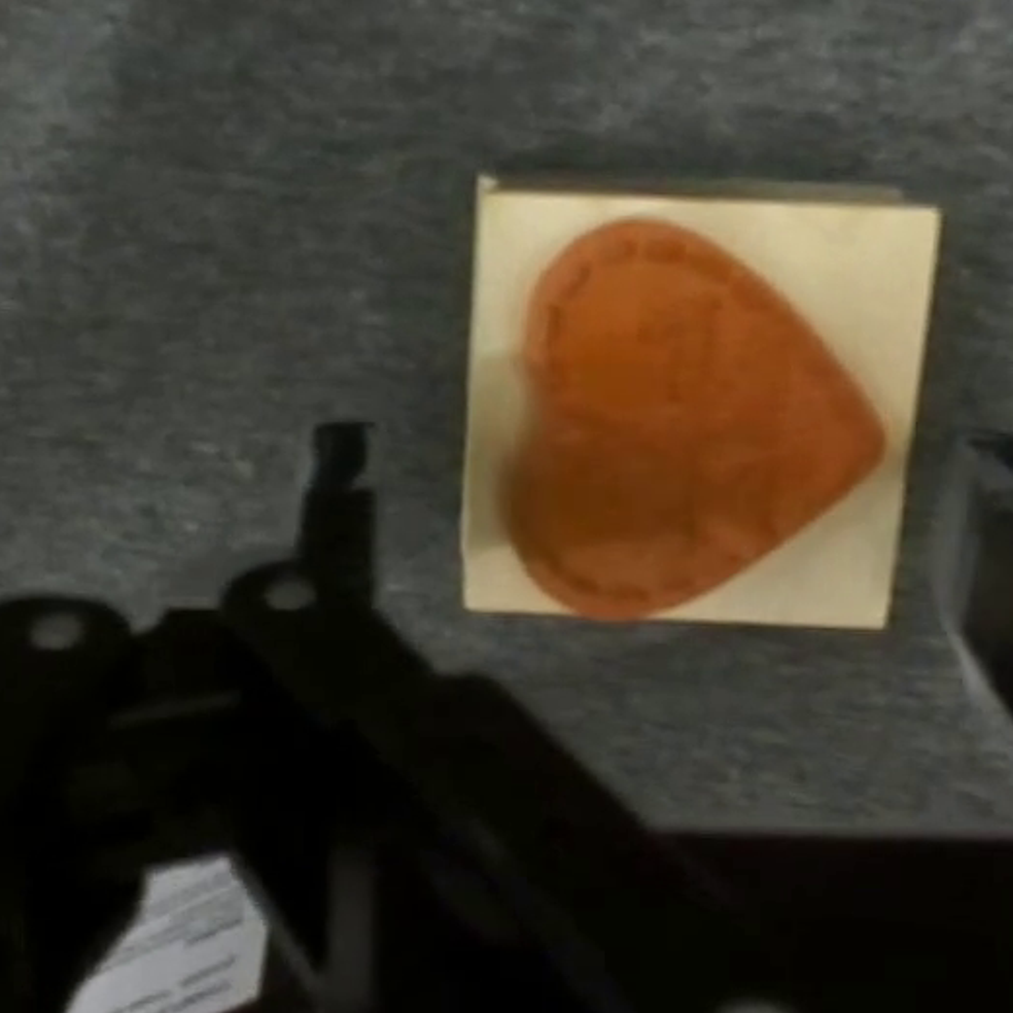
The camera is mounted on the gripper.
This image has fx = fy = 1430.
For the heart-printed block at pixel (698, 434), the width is 1.7 inches.
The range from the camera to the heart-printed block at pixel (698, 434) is 6.6 inches.
